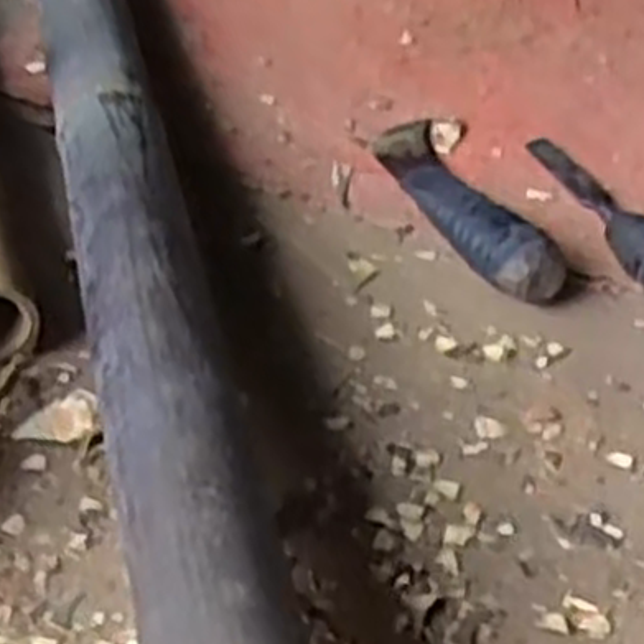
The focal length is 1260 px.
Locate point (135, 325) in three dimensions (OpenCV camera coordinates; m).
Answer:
(-0.086, 0.001, 0.586)

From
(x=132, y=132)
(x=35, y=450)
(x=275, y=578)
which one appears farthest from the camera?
(x=132, y=132)

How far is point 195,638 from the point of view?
18.05 inches

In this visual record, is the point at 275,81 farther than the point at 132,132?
Yes

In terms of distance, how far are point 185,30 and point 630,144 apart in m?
0.34

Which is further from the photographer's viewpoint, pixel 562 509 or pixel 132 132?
pixel 132 132

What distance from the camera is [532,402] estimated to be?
0.68 meters

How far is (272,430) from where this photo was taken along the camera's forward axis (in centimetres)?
65.1

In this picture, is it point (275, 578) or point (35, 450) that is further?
point (35, 450)

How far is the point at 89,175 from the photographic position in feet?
2.26

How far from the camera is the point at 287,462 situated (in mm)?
636

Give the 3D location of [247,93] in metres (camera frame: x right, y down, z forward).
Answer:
(-0.053, -0.163, 0.890)

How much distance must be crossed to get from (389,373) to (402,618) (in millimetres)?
160

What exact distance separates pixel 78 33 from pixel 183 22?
0.478 feet

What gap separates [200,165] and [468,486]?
29.4cm

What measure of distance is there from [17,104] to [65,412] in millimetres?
295

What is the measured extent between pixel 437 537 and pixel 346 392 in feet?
0.34

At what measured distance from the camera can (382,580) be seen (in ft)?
1.93

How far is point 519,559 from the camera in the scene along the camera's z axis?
1.971 ft

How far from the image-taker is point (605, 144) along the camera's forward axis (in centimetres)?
84.1

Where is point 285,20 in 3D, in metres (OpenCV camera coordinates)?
(-0.029, -0.238, 0.985)

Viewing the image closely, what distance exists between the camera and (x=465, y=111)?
873mm

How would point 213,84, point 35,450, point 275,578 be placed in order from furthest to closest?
point 213,84 > point 35,450 > point 275,578
